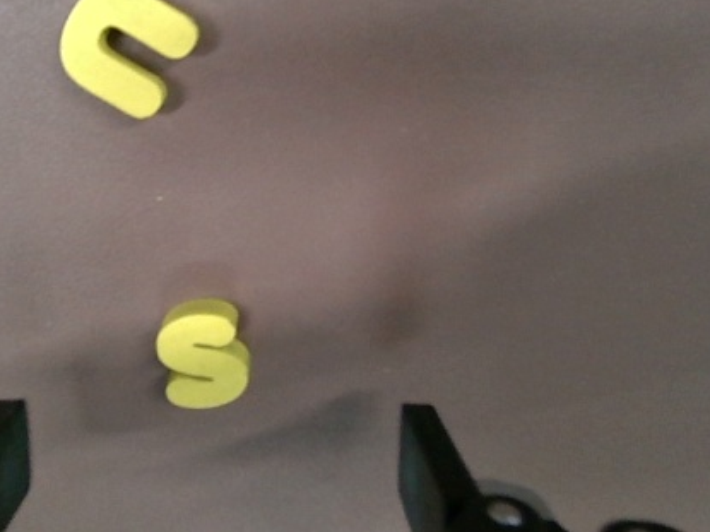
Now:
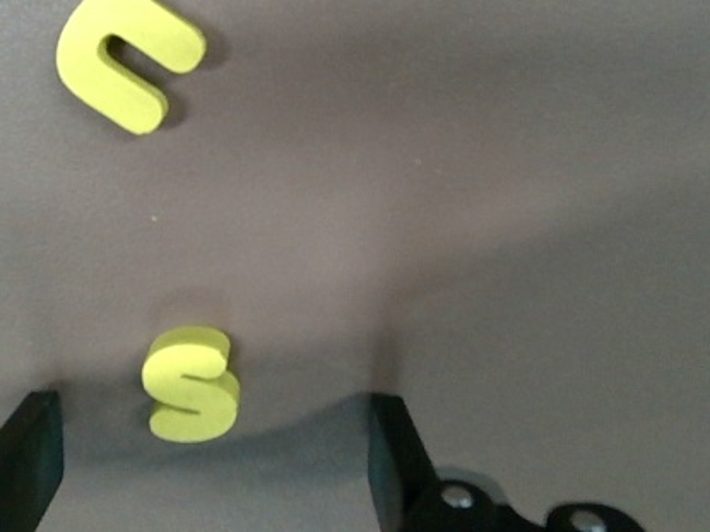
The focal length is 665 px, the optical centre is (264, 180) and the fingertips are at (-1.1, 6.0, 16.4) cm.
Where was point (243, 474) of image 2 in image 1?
[258, 439]
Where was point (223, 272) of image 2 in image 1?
[228, 246]
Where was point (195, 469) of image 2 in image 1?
[211, 436]
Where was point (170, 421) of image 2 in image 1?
[185, 389]
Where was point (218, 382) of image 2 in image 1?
[228, 349]
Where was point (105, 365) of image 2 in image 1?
[120, 339]
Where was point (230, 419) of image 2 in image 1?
[242, 385]
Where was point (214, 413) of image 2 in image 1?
[227, 379]
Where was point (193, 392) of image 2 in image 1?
[205, 361]
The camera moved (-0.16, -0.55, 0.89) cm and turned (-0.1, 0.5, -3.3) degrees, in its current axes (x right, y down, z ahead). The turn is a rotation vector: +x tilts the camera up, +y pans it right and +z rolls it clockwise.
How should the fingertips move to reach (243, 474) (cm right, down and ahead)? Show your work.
Match in image 1: (258, 439)
Lens distortion: small
With the camera's turn undone = (258, 439) rotated by (0.1, -0.5, 3.3) degrees = (237, 437)
Disparity in y = 437 - 474 = -37 px
Pixels from centre = 437 - 180 = 257 px
Depth = (focal length * move down - pixels from centre * move ahead) / disparity = (665 * (-0.55) - 257 * 0.89) / (-37) = (-365.75 - 228.73) / (-37) = -594.48 / (-37) = 16.1 cm
Right of the camera = (x - centre x) * depth / focal length = (243 - 264) * 16.1 / 665 = -0.5 cm
Down from the camera = (y - centre y) * depth / focal length = (474 - 180) * 16.1 / 665 = 7.1 cm
Offset = (right, down, depth) - fingertips = (-0.5, 7.1, 16.1) - (-1.1, 6.0, 16.4) = (0.6, 1.1, -0.3) cm
Between the fingers? maybe
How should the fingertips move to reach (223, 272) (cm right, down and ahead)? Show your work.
Match in image 1: (228, 246)
Lens distortion: small
With the camera's turn undone = (228, 246) rotated by (0.1, -0.5, 3.3) degrees = (218, 243)
Disparity in y = 243 - 272 = -29 px
Pixels from centre = 243 - 180 = 63 px
Depth = (focal length * move down - pixels from centre * move ahead) / disparity = (665 * (-0.55) - 63 * 0.89) / (-29) = (-365.75 - 56.07) / (-29) = -421.82 / (-29) = 14.5 cm
Right of the camera = (x - centre x) * depth / focal length = (223 - 264) * 14.5 / 665 = -0.9 cm
Down from the camera = (y - centre y) * depth / focal length = (272 - 180) * 14.5 / 665 = 2.0 cm
Offset = (right, down, depth) - fingertips = (-0.9, 2.0, 14.5) - (-1.1, 6.0, 16.4) = (0.2, -4.0, -1.9) cm
Between the fingers? no
